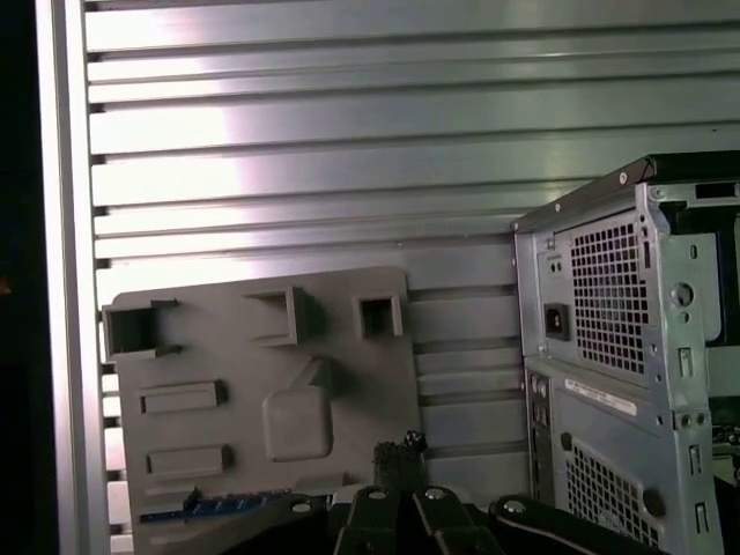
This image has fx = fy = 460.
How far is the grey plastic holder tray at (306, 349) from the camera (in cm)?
33.7
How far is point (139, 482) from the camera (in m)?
0.331
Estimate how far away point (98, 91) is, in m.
0.346
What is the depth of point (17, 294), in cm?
110.5
